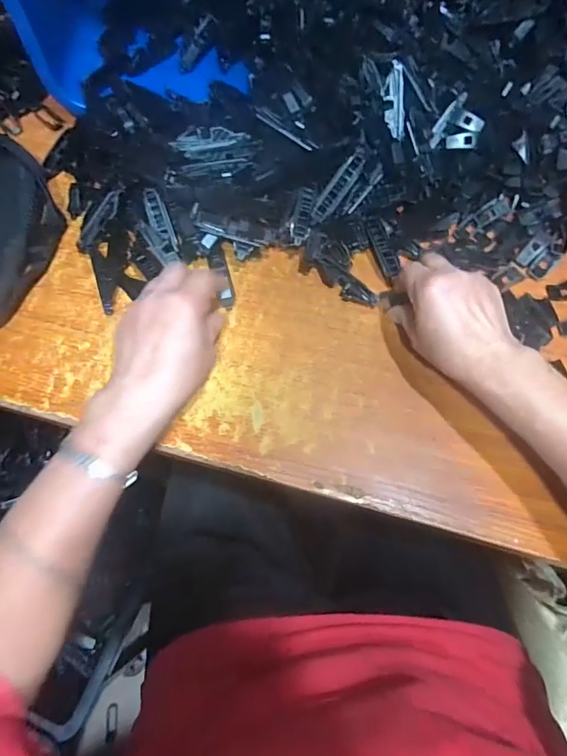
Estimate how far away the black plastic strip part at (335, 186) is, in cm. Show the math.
Edge pixels: (366, 152), (311, 224)
Real size ≈ 8.9 cm
Size in pixels = √((366 − 311)² + (224 − 152)²) = 91 px
Focal length ≈ 450 px
Distance = focal length × real size / size in pixels = 450 × 8.9 / 91 = 44.0 cm
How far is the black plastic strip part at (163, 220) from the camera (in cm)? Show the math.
Edge pixels: (148, 188), (170, 251)
Real size ≈ 6.9 cm
Size in pixels = √((170 − 148)² + (251 − 188)²) = 67 px
Distance = focal length × real size / size in pixels = 450 × 6.9 / 67 = 46.3 cm
